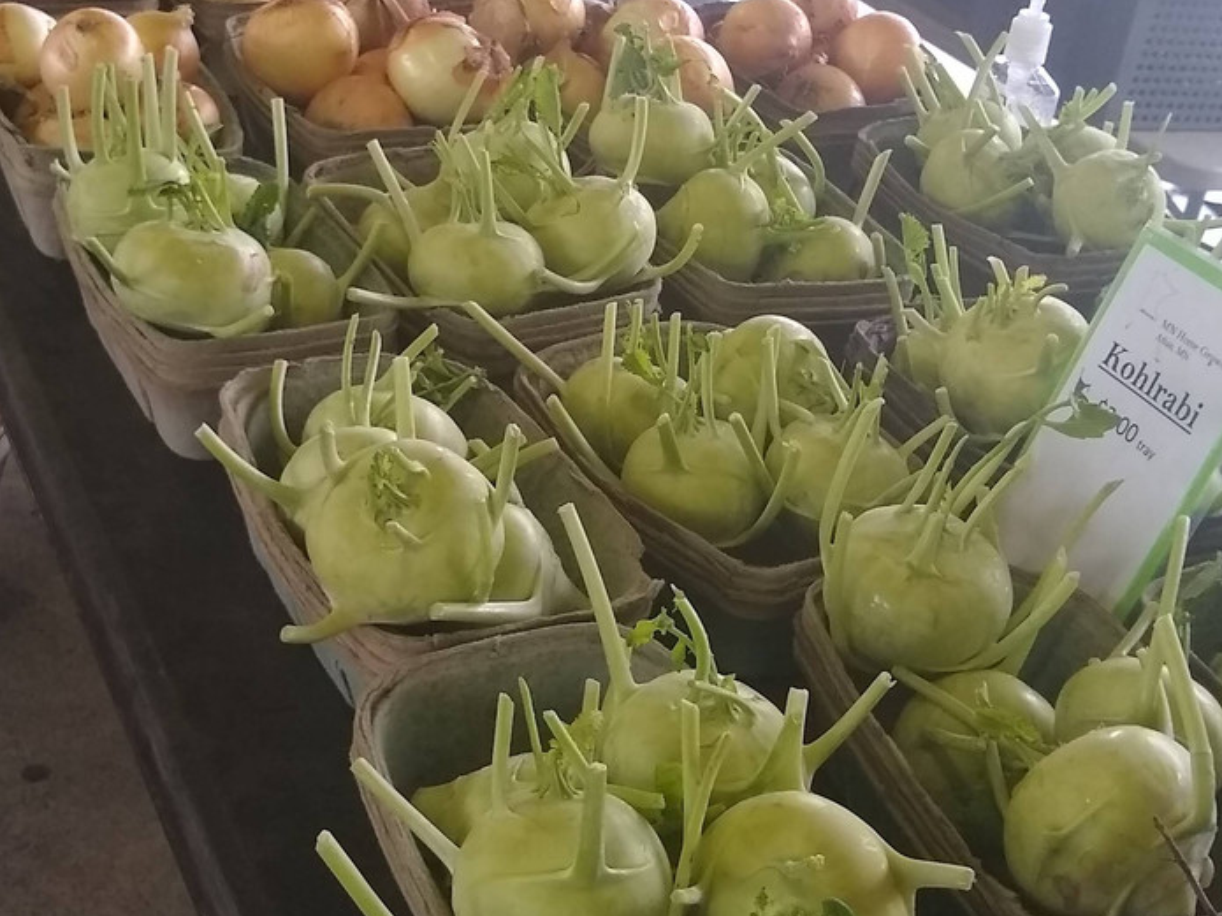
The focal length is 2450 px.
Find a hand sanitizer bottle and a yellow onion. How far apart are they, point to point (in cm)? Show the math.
Hand sanitizer bottle: at (1032, 48), depth ≈ 193.1 cm
Yellow onion: at (445, 69), depth ≈ 175.7 cm
Offset across the image ≈ 46.0 cm
Depth offset = 193.1 - 175.7 = 17.4 cm
Distance = √(offset across the image² + depth offset²) = √(46.0² + 17.4²) = 49.2 cm
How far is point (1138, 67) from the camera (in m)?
2.368
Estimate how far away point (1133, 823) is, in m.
1.229
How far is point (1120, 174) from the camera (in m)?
1.644
